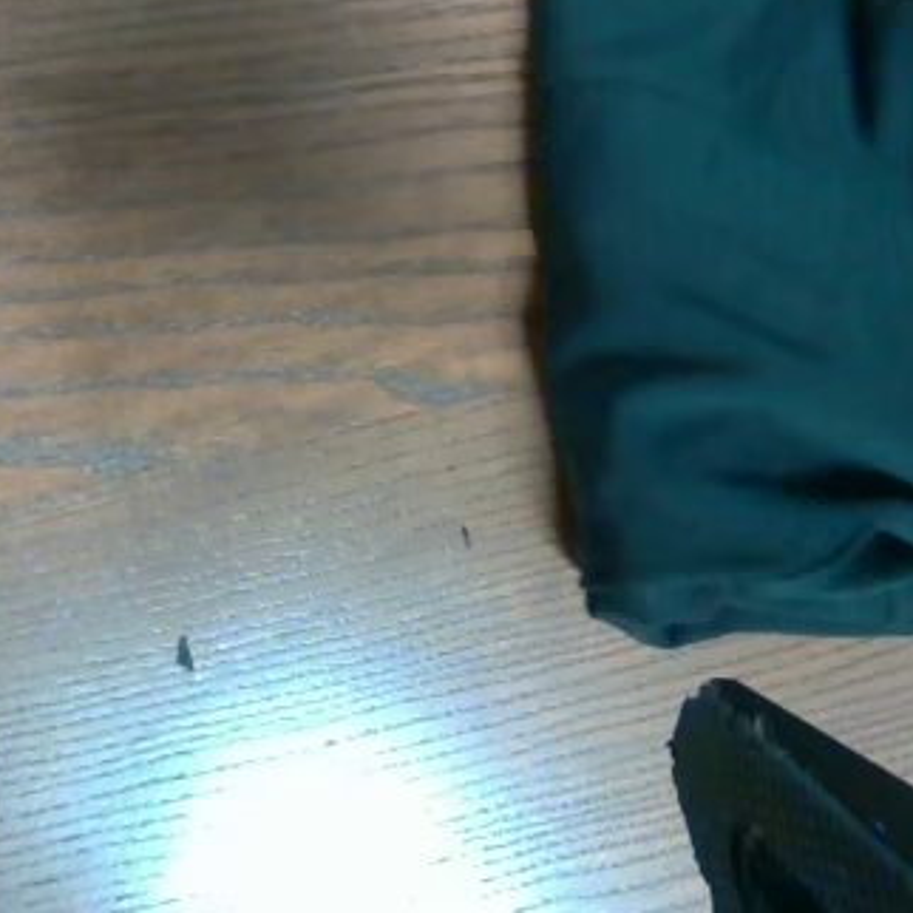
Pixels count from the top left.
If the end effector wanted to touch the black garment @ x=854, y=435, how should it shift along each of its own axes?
14.1cm right / 4.5cm down / 15.0cm forward.

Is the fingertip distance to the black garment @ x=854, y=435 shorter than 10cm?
No.

